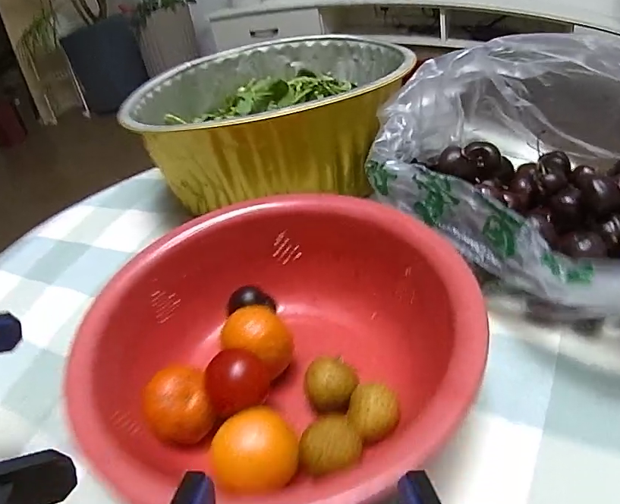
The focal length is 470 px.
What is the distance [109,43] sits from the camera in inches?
82.20

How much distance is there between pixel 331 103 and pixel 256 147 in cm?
5.8

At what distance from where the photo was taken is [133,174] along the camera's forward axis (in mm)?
1699

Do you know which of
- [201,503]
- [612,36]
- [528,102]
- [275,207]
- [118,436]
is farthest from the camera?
[612,36]

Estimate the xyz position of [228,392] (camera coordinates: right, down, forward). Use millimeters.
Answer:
(-37, 62, 199)

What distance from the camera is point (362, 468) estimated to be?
0.142m

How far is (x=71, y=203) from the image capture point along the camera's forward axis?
162.8cm

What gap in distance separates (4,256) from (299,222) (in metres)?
0.347

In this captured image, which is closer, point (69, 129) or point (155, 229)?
point (155, 229)

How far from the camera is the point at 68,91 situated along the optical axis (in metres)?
2.569

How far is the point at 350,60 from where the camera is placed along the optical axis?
45.0 centimetres

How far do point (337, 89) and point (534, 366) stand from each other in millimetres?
305

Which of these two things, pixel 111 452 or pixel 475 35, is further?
pixel 475 35

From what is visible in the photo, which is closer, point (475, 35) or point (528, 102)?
point (528, 102)

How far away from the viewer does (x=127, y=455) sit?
16.2 cm

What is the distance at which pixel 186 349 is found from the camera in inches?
10.36

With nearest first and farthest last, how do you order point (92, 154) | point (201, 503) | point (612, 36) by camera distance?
point (201, 503)
point (612, 36)
point (92, 154)

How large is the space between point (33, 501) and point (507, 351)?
23.7cm

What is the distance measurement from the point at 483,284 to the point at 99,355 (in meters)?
0.216

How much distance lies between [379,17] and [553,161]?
189.4 centimetres

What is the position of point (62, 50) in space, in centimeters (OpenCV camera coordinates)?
(-141.4, -128.7, 231.0)

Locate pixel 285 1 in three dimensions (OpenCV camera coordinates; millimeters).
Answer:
(-100, -1137, 1864)

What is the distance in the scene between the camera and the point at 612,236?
24.7 centimetres
